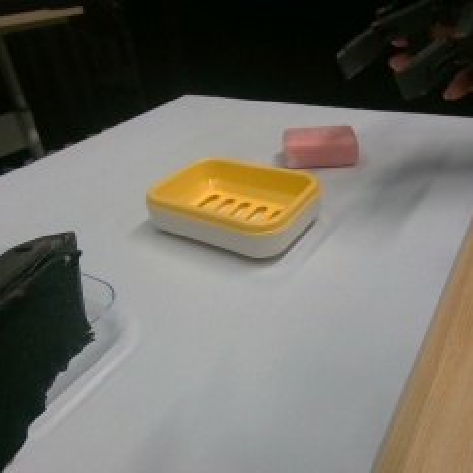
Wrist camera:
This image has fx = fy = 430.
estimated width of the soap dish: 13.7 centimeters
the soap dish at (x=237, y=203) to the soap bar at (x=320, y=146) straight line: 11.8 centimeters
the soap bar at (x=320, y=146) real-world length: 7.4 centimeters
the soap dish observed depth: 38.1 centimeters
